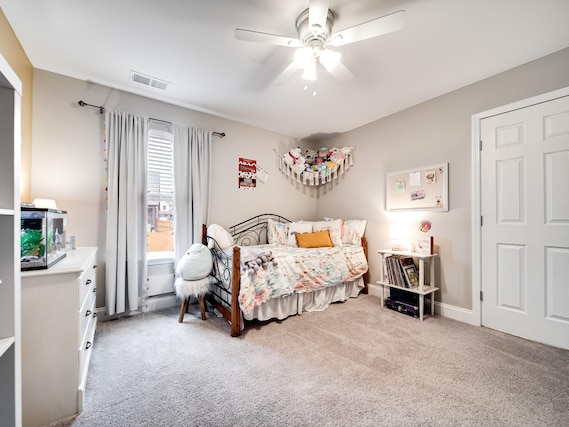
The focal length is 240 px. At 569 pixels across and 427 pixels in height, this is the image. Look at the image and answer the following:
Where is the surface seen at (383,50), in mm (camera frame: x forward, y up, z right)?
(2061, 1361, 816)

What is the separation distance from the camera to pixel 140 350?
193cm

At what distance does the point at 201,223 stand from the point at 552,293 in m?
3.50

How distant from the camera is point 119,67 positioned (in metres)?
2.21

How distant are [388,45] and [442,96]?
1284 millimetres

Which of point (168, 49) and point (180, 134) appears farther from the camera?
point (180, 134)

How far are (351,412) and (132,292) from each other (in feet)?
7.64

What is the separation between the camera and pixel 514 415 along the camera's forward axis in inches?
56.6

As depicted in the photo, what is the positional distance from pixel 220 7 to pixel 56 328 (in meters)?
2.18

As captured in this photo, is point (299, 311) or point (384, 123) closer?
point (299, 311)

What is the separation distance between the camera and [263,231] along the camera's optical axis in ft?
12.4

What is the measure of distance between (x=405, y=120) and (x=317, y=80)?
1416 mm

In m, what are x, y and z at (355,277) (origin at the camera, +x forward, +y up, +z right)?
(3.22, -0.84, 0.91)

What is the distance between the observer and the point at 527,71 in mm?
2326

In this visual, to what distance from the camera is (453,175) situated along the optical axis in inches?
110

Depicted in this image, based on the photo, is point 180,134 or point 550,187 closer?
point 550,187

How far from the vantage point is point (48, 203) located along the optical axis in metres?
1.90

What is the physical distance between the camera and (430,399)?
1524 millimetres

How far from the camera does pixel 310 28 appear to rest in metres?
1.60

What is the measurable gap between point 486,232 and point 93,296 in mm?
3703

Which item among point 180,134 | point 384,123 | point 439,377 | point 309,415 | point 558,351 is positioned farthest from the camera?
point 384,123

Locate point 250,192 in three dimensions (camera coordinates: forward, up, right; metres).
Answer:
(3.62, 0.32, -0.53)

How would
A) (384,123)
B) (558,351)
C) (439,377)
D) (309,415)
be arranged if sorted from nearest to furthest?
1. (309,415)
2. (439,377)
3. (558,351)
4. (384,123)
